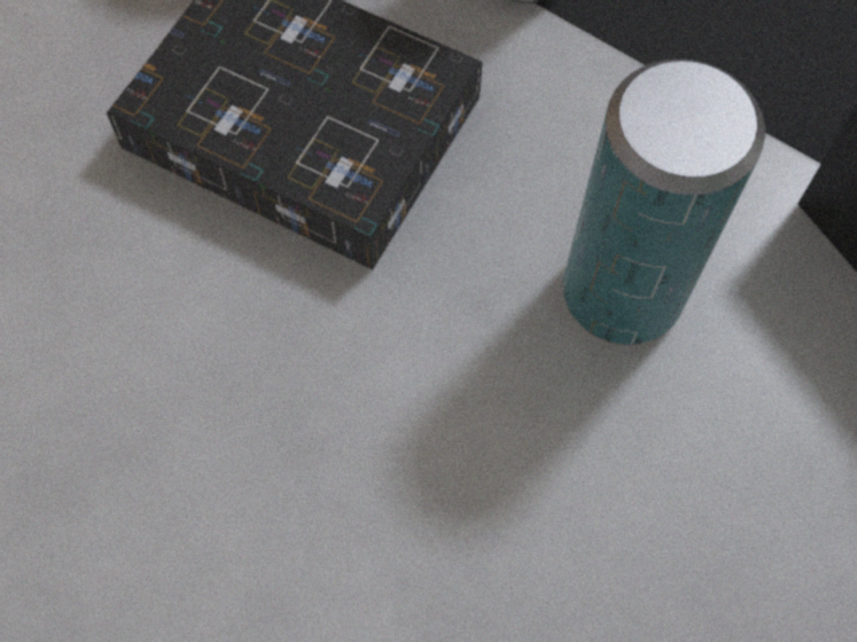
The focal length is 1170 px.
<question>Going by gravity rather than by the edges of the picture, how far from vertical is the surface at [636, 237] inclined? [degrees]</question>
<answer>0 deg</answer>
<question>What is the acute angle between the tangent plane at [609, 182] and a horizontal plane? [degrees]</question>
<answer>90 deg</answer>
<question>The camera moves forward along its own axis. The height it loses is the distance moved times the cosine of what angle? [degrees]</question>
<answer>24 deg</answer>
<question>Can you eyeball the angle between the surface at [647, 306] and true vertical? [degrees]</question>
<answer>0 deg</answer>
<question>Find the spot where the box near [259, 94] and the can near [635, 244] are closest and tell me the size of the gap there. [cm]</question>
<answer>7.4cm</answer>
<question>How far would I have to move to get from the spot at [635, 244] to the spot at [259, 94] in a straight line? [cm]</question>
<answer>19.1cm</answer>
